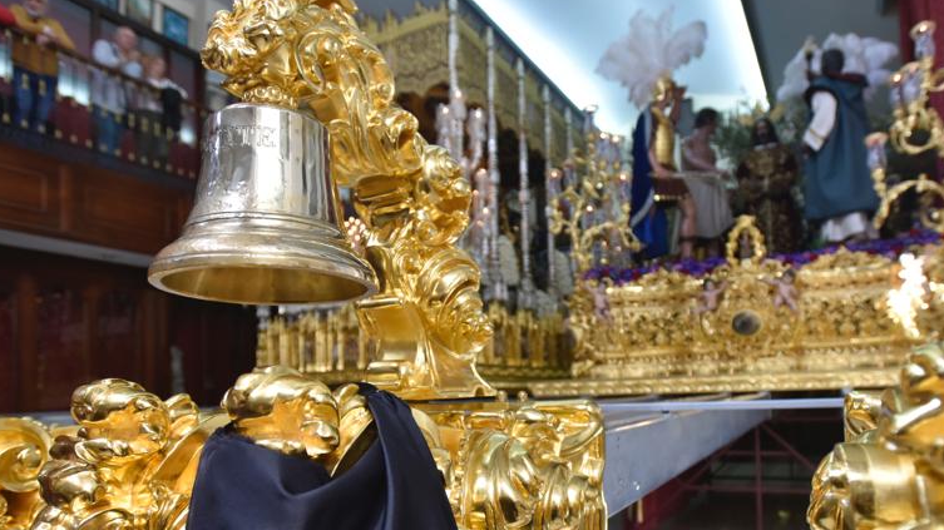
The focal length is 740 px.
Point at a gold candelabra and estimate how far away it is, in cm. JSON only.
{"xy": [935, 137], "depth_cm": 454.6}
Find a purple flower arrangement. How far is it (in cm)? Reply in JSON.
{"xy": [789, 259], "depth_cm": 483.7}
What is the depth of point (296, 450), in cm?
155.4
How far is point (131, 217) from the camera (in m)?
6.611
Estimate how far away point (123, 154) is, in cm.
659.1
